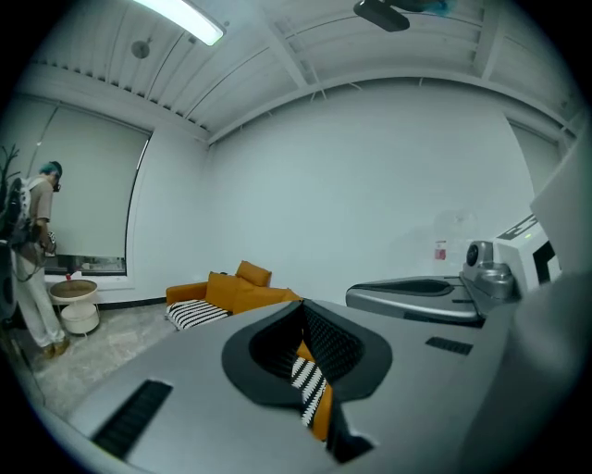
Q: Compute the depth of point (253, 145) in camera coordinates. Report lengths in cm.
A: 152.1 cm.
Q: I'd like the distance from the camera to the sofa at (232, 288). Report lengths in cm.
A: 117.8 cm.
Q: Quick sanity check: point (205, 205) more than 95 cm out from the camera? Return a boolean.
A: True
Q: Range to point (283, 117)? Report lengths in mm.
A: 1380 mm.
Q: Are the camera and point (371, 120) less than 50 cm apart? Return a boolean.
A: False
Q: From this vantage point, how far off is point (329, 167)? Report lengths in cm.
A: 107.8 cm.
